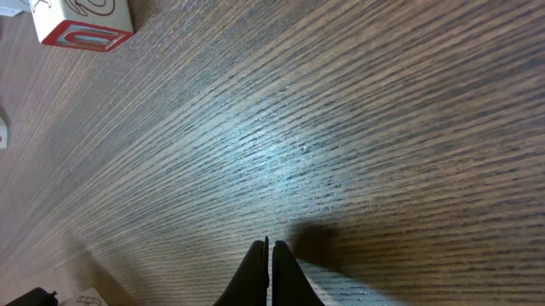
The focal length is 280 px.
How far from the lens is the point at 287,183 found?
0.10m

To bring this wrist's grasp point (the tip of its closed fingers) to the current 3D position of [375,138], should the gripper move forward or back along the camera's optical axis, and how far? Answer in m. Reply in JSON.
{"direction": "back", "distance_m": 0.017}

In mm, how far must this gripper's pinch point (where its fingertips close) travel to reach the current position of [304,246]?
13

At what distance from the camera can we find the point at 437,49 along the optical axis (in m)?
0.07

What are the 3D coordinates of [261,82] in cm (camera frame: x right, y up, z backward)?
(-0.3, 2.4, -9.6)

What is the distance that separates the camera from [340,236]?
8.9cm

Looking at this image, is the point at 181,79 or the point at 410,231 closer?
the point at 410,231

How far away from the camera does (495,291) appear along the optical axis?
2.66 inches

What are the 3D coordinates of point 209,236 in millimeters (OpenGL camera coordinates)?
(-27, -38, -124)

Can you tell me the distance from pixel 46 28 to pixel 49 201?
0.18 meters

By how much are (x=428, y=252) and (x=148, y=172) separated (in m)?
0.13

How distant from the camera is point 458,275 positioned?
0.07m

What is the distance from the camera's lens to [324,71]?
0.272 feet

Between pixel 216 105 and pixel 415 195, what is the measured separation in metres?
0.08

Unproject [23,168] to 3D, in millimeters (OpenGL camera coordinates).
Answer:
(-238, -16, -264)

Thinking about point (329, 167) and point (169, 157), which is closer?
point (329, 167)

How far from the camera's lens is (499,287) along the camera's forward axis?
6.7 cm

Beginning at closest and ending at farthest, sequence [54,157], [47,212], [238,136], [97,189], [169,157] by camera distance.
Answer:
[238,136] → [169,157] → [97,189] → [54,157] → [47,212]

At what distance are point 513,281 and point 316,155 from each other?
0.06 metres

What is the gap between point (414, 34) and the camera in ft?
0.22

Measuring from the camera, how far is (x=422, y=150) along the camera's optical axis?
0.07 metres

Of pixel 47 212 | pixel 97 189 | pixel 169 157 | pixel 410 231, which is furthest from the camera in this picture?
pixel 47 212

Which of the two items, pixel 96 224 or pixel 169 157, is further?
pixel 96 224

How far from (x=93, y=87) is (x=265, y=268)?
14.9cm

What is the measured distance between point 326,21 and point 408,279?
7.8 centimetres

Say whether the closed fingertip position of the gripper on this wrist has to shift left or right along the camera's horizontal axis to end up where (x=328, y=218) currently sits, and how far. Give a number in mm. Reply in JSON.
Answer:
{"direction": "right", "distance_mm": 19}

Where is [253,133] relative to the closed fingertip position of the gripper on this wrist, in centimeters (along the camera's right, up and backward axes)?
(-0.6, 4.2, -0.6)
